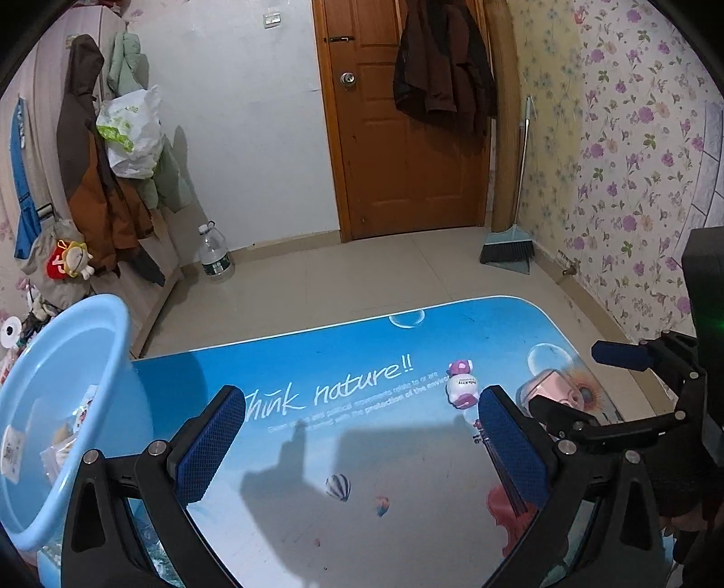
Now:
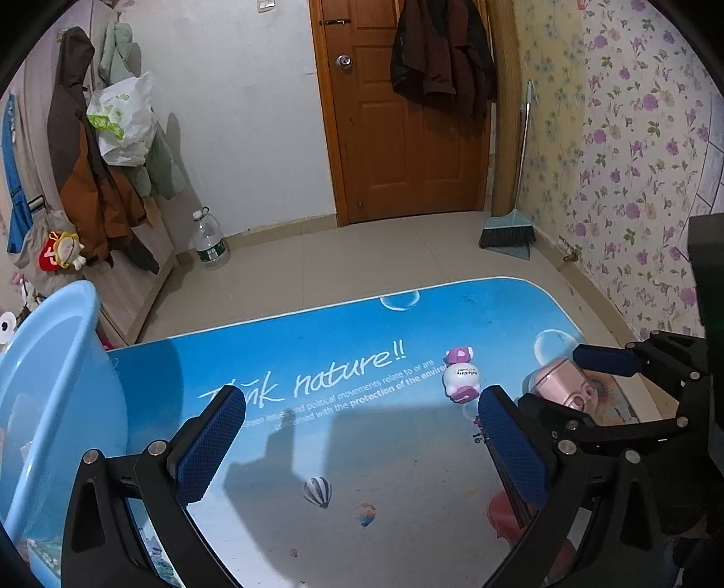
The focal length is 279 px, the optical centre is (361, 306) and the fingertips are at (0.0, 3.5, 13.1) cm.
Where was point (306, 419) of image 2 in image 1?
[326, 424]
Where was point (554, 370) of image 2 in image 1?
[544, 381]
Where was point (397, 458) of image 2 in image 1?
[407, 456]
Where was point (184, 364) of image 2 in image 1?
[208, 377]
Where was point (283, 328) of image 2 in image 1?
[300, 344]
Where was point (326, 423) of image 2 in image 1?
[342, 428]
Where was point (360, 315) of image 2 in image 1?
[371, 332]
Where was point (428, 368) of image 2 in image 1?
[433, 379]
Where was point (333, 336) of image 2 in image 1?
[348, 351]
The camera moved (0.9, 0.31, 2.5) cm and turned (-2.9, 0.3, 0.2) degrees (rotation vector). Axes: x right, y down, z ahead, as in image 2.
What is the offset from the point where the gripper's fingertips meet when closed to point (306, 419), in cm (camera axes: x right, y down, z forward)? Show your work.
Match in image 1: (326, 424)
Lens distortion: small
Corrected for the turn = (326, 424) rotated by (2.9, -0.3, -0.2) degrees = (326, 408)
Parallax in x = 326 - 306 = 20 px
Pixels from centre = 326 - 361 = -35 px
Depth = (focal length * move right - pixels from centre * move ahead) / parallax = (279 * 0.9 - (-35) * 2.5) / 20 = (251.1 - (-87.5)) / 20 = 338.6 / 20 = 16.9 cm
Right of the camera ~ -3.6 cm
Down from the camera ~ 7.3 cm
Offset = (right, down, depth) - fingertips = (-3.6, 7.3, 16.9) - (0.0, 3.5, 13.1) = (-3.6, 3.8, 3.8) cm
Between the fingers? no
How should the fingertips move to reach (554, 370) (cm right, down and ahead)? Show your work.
Match in image 1: (544, 381)
Lens distortion: noticeable, but triangulation still works here
Corrected for the turn = (544, 381) rotated by (2.9, -0.3, -0.2) degrees = (540, 365)
Parallax in x = 540 - 554 = -14 px
Pixels from centre = 540 - 361 = 179 px
Depth = (focal length * move right - pixels from centre * move ahead) / parallax = (279 * 0.9 - 179 * 2.5) / (-14) = (251.1 - 447.5) / (-14) = -196.4 / (-14) = 14.0 cm
Right of the camera ~ 12.1 cm
Down from the camera ~ 4.0 cm
Offset = (right, down, depth) - fingertips = (12.1, 4.0, 14.0) - (0.0, 3.5, 13.1) = (12.1, 0.5, 0.9) cm
Between the fingers? no
